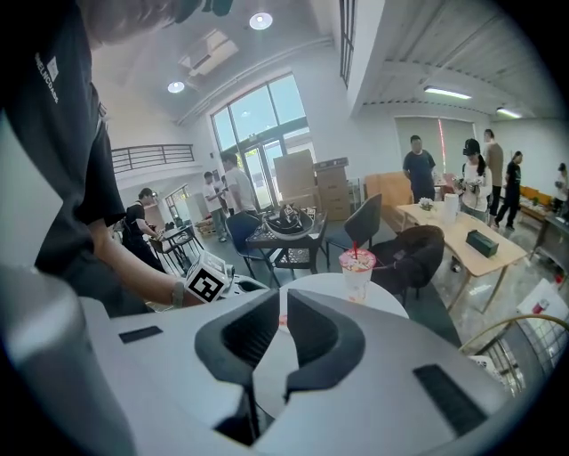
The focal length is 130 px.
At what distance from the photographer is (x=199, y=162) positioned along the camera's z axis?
15.411 ft

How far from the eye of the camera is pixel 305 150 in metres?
2.438

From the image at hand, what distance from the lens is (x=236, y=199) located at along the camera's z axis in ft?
5.050

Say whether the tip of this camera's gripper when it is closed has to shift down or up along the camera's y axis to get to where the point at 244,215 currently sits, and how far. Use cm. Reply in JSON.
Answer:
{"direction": "up", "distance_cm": 16.8}

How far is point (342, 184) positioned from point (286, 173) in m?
1.145

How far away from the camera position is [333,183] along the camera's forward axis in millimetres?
2461

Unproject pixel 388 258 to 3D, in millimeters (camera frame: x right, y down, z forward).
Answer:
(677, 226, 748)

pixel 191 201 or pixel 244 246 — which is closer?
pixel 244 246

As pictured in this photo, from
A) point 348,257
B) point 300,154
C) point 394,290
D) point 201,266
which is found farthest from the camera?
point 300,154

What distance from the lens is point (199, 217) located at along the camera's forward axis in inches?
196.93

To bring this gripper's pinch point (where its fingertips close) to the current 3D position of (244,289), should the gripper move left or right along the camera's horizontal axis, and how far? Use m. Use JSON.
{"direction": "left", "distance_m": 0.096}

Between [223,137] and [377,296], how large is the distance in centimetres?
605.4

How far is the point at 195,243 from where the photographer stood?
3.015 m

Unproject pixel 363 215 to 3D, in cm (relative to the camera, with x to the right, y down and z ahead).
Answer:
(53.5, -6.6, 85.1)

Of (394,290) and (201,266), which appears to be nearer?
(201,266)

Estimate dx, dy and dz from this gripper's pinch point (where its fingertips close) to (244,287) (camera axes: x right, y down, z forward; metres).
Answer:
(-0.095, 0.104, 0.204)

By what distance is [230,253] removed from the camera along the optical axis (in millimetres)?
2515

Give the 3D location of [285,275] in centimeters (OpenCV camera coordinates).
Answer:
(0.2, 65.9, 167.0)

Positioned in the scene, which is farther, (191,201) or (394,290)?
(191,201)

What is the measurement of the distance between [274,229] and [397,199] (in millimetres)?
3826

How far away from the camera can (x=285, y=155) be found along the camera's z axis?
2552 millimetres

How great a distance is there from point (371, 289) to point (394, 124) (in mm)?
4321

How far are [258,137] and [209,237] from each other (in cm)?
367.5

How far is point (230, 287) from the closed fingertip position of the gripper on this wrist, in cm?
21.2

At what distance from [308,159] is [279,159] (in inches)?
22.94

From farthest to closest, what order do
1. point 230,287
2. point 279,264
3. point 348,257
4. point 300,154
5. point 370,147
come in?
point 370,147 > point 300,154 > point 279,264 > point 348,257 > point 230,287

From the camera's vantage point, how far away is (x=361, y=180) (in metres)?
3.186
